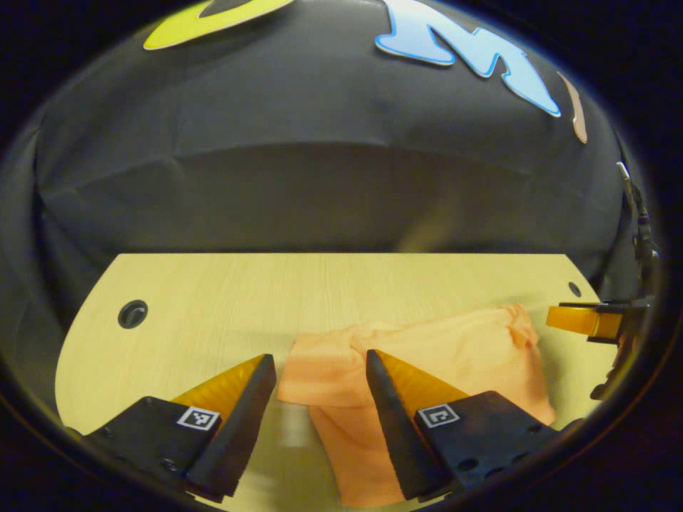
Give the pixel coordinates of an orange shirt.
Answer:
(461, 348)

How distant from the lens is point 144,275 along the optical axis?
317mm

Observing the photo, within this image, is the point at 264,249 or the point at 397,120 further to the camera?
the point at 264,249

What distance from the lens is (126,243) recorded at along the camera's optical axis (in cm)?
32.5

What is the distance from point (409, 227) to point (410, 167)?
121 mm

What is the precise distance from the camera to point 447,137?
26.1 centimetres

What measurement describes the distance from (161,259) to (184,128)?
298 mm

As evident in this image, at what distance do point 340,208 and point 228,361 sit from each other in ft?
0.991

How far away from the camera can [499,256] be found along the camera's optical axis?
45.2 cm

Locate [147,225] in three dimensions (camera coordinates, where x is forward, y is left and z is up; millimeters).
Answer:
(307, 359, 69)

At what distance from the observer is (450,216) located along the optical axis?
0.364m

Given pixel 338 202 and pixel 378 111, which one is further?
pixel 338 202

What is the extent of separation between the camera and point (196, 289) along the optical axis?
12.97 inches

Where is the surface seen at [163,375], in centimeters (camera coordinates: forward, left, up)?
(20.0, 24.3, -19.2)

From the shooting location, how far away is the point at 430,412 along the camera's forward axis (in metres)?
0.063

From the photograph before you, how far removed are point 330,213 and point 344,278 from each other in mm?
121

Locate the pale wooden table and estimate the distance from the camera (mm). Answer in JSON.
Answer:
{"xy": [205, 299], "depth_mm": 320}

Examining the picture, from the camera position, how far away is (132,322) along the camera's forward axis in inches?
9.76
